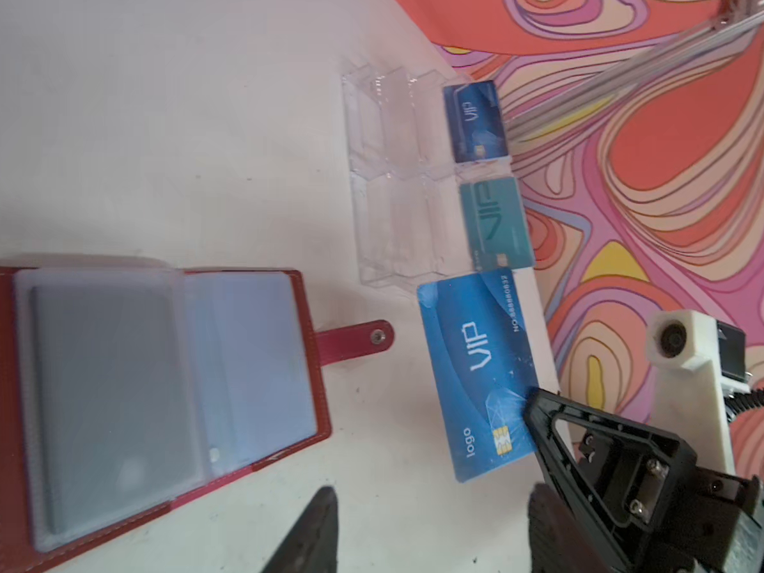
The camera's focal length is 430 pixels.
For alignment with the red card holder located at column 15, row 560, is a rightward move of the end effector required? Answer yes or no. no
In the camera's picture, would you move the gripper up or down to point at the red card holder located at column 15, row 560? down
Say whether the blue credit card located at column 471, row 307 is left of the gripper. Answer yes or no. no
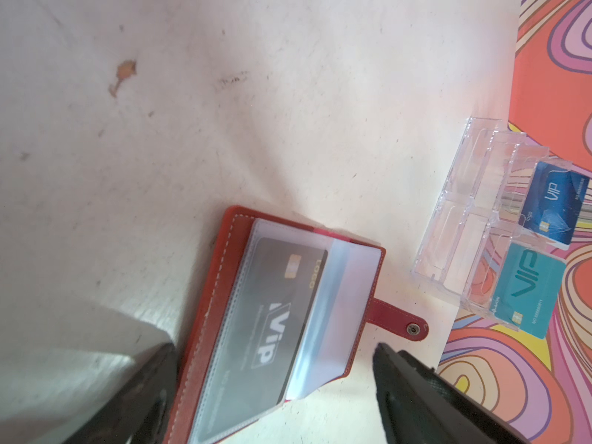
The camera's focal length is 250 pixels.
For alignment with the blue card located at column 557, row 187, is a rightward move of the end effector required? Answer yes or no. yes
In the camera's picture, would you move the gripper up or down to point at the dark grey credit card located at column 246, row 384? down
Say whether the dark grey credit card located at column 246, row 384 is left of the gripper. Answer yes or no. yes
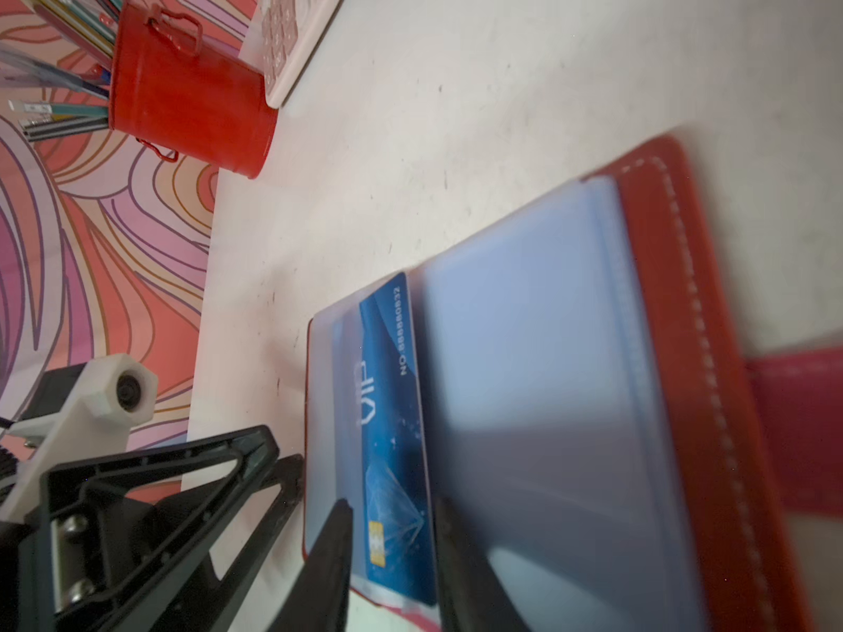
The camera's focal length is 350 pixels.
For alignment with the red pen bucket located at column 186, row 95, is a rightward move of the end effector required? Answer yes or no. no
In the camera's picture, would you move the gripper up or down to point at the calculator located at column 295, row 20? up
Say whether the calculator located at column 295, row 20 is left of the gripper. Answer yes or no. yes
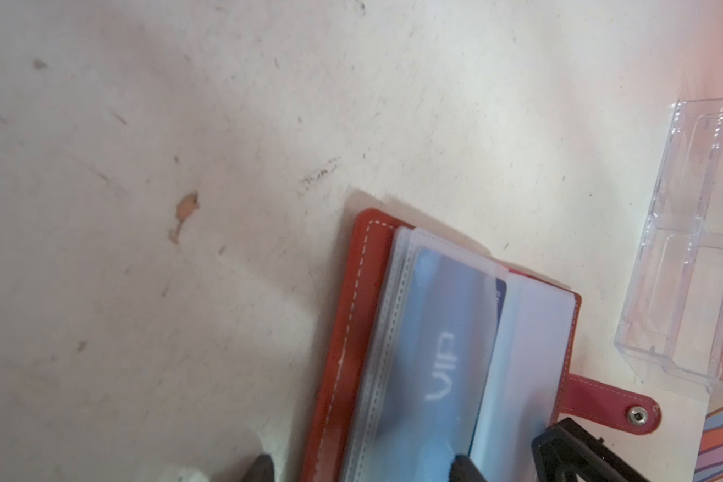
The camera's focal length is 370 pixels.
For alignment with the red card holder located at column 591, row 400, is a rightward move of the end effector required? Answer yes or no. yes
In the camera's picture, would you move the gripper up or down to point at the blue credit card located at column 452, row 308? up
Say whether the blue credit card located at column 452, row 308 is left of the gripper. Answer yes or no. no
